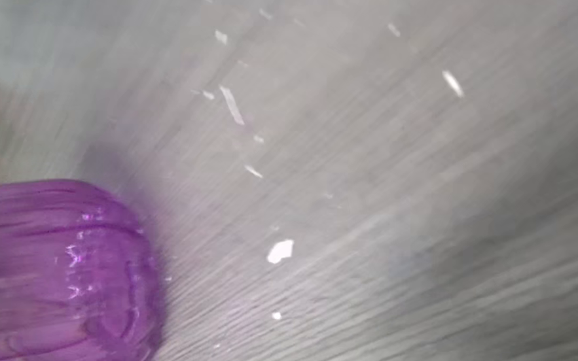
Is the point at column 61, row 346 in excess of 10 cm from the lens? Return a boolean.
true
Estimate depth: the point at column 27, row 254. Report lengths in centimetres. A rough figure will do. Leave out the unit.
20
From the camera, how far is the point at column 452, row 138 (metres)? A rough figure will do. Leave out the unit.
0.11
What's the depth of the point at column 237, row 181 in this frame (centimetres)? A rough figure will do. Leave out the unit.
17
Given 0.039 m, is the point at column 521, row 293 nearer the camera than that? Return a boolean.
false
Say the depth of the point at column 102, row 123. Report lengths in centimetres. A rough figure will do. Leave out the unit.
26
